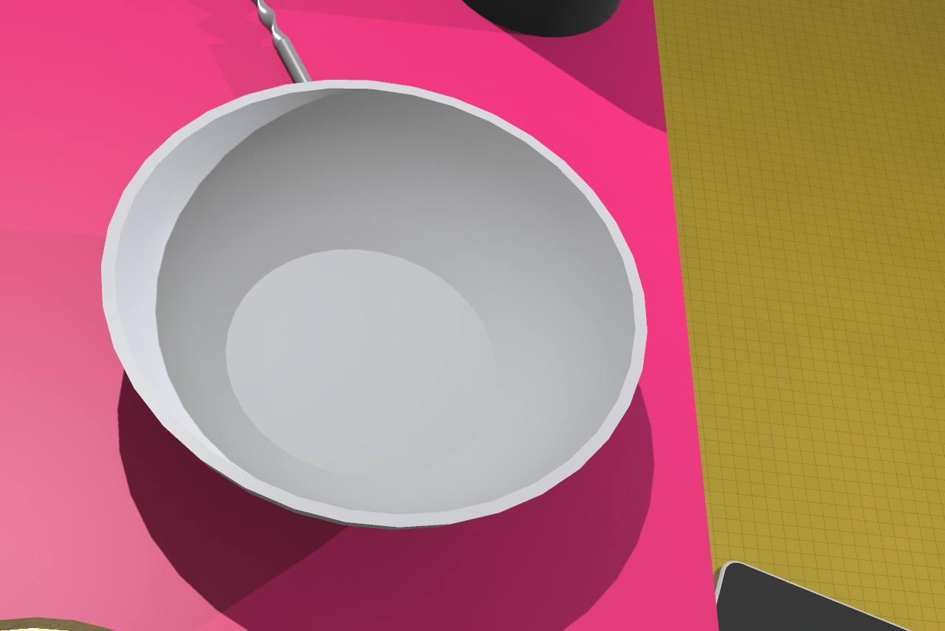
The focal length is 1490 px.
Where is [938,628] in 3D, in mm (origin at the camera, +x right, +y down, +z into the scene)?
(260, 175, 831)

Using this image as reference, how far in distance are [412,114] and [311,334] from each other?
0.06m

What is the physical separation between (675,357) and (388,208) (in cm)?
8.6

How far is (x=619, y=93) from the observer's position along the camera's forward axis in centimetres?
45.4

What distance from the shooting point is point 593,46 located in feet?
1.52

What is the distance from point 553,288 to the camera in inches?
15.01

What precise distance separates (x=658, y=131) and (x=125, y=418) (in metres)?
0.18

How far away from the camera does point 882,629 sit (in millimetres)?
813

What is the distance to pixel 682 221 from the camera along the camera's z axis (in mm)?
969

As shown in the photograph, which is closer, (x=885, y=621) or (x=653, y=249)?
(x=653, y=249)

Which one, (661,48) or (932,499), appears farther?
(661,48)

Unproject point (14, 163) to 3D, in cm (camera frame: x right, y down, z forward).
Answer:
(-12.1, -4.0, 39.2)

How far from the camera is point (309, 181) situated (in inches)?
15.26

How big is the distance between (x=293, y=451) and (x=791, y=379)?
606mm

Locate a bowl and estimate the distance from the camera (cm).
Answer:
[373,304], 38.4 cm

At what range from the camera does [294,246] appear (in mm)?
387

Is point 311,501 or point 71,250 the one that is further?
point 71,250

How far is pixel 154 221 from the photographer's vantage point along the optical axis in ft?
1.17
